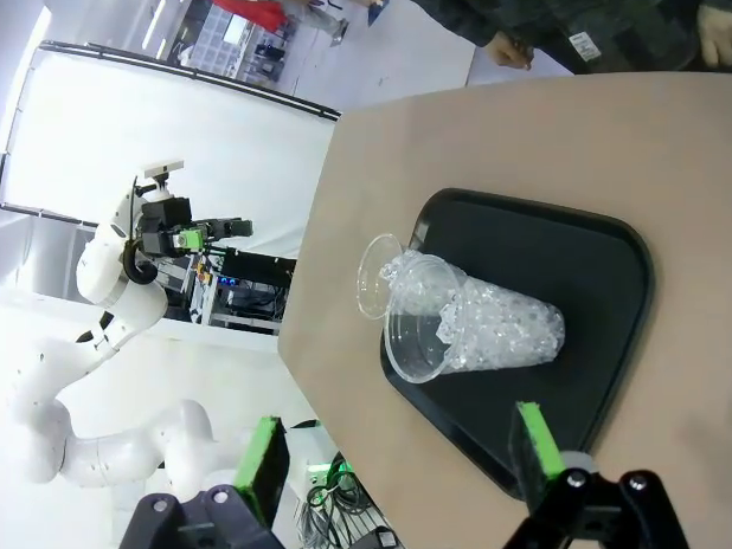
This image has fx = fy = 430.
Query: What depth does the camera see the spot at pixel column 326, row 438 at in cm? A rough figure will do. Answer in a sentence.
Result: In camera coordinates, the spot at pixel column 326, row 438 has a depth of 88 cm.
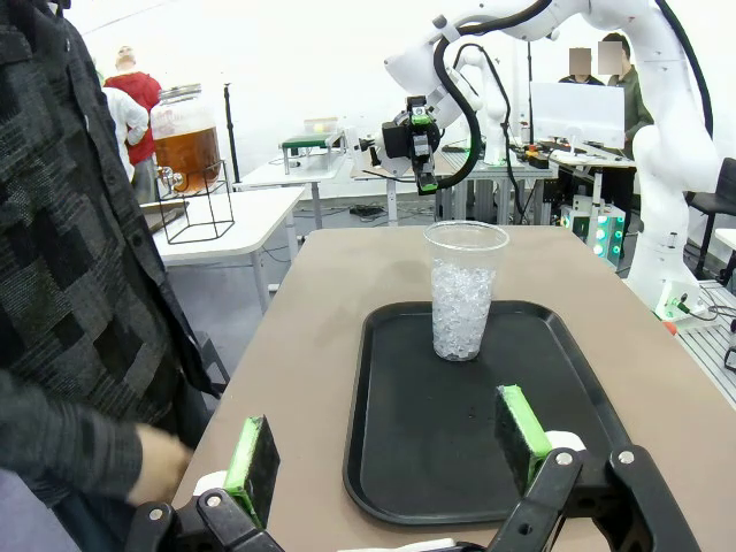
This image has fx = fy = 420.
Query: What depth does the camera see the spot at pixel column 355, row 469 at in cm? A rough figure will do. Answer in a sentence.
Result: In camera coordinates, the spot at pixel column 355, row 469 has a depth of 34 cm.
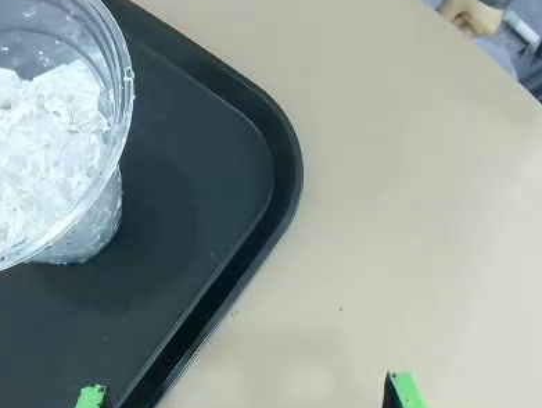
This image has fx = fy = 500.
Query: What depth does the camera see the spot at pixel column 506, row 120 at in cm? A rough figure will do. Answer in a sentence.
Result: In camera coordinates, the spot at pixel column 506, row 120 has a depth of 33 cm.
